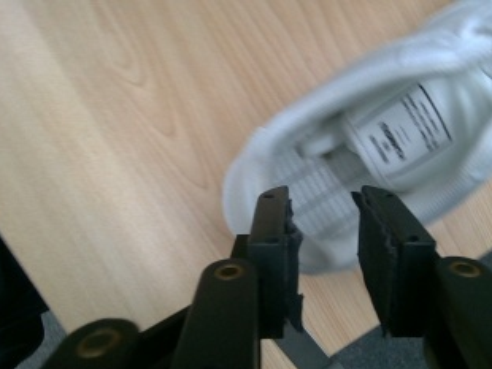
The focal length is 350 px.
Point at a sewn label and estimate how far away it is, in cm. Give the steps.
Pixel: (402, 135)
Opposite edges: (365, 153), (439, 113)
Size in the image = √((439 − 365)² + (153 − 113)²) = 84 px
Physical size ≈ 4.3 cm
Distance = focal length × physical size ÷ size in the image = 350 × 4.3 ÷ 84 = 17.9 cm
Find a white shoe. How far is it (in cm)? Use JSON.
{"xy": [430, 114], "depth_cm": 18.0}
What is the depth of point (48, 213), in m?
0.21
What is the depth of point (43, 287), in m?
0.21
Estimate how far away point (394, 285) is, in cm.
7.6
